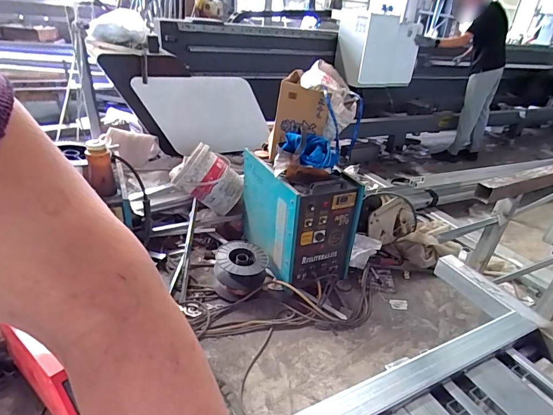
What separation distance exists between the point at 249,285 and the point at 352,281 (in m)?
0.655

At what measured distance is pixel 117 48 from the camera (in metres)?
2.311

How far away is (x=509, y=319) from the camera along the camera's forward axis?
2.248 ft

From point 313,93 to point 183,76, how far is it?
1.090 metres

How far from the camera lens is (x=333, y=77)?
6.032ft

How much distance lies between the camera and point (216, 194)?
2186mm

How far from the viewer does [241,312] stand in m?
1.825

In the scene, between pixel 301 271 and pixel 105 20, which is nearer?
pixel 301 271

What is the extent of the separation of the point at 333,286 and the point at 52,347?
1.924 meters

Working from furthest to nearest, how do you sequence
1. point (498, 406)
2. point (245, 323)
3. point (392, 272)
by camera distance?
point (392, 272), point (245, 323), point (498, 406)

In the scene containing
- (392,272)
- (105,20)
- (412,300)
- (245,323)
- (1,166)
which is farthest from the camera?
(105,20)

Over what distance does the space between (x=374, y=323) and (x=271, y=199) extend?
82.2cm

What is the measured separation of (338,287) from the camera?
2.041 meters

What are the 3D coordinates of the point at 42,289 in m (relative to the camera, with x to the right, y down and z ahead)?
(-0.117, 0.042, 0.189)

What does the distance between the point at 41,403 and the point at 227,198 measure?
1283mm

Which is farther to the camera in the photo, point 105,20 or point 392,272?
point 105,20

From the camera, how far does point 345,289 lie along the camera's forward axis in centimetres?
203.7

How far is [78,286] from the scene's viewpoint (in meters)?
0.193

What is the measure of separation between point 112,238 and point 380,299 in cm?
194.9

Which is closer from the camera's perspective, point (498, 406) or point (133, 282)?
point (133, 282)

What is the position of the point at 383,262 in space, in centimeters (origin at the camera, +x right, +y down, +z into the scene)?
(66.8, 34.9, 230.5)

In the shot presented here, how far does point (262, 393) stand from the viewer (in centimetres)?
145.1

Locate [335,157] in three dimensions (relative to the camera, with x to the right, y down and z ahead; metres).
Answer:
(0.264, -0.215, 1.711)
